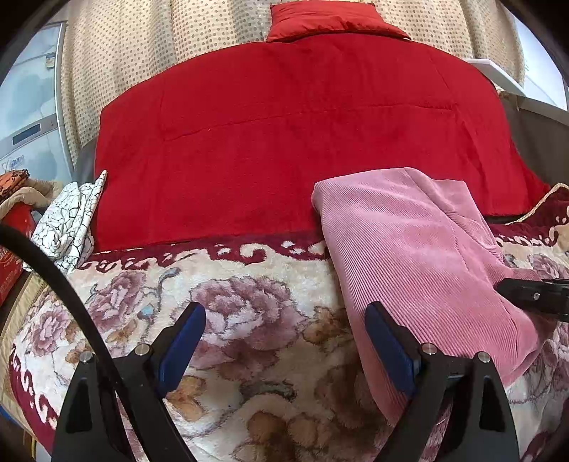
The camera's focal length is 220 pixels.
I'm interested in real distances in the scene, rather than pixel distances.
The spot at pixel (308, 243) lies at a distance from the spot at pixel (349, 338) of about 16.1 centimetres.
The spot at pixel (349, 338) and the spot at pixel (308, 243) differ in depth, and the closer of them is the spot at pixel (349, 338).
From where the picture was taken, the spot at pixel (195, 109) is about 41.3 centimetres away.
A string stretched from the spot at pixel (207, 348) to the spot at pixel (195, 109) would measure 49.6 centimetres.
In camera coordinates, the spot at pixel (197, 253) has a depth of 32.0 centimetres.
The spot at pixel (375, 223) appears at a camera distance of 18.3 centimetres.
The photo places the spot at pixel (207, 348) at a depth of 18.6 centimetres.
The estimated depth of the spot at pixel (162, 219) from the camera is 41.5 centimetres.
